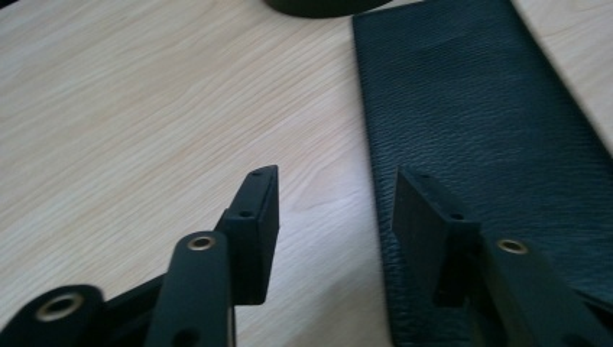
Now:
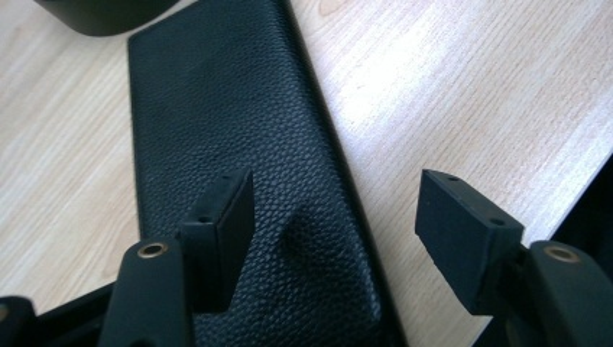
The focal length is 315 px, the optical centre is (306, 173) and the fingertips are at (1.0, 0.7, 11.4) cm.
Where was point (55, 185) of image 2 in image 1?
[244, 122]
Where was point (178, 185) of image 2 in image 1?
[419, 133]
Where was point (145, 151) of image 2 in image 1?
[377, 100]
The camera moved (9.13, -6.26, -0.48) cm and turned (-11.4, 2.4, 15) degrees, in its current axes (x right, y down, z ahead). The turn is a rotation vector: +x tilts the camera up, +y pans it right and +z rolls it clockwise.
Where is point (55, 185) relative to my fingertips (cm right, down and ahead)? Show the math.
In image 1: (244, 122)
Lens distortion: small
With the camera's turn undone = (244, 122) rotated by (11.4, -2.4, -15) degrees = (207, 76)
Parallax in x = 207 - 55 = 152 px
Pixels from centre = 207 - 306 = -99 px
Depth = (focal length · move right - pixels from centre · move ahead) / parallax = (315 · 9.13 - (-99) · (-0.48)) / 152 = (2875.95 - 47.52) / 152 = 2828.43 / 152 = 18.6 cm
Right of the camera ≈ -15.0 cm
Down from the camera ≈ 0.7 cm
Offset = (right, down, depth) - fingertips = (-15.0, 0.7, 18.6) - (1.0, 0.7, 11.4) = (-16.0, 0.0, 7.2) cm
Between the fingers? no
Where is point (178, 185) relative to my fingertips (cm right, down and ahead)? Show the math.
In image 1: (419, 133)
Lens distortion: small
With the camera's turn undone = (419, 133) rotated by (11.4, -2.4, -15) degrees = (387, 40)
Parallax in x = 387 - 178 = 209 px
Pixels from centre = 387 - 306 = 81 px
Depth = (focal length · move right - pixels from centre · move ahead) / parallax = (315 · 9.13 - 81 · (-0.48)) / 209 = (2875.95 - (-38.88)) / 209 = 2914.83 / 209 = 13.9 cm
Right of the camera = (x - centre x) · depth / focal length = (178 - 306) · 13.9 / 315 = -5.6 cm
Down from the camera = (y - centre y) · depth / focal length = (185 - 173) · 13.9 / 315 = 0.5 cm
Offset = (right, down, depth) - fingertips = (-5.6, 0.5, 13.9) - (1.0, 0.7, 11.4) = (-6.6, -0.2, 2.5) cm
Between the fingers? no
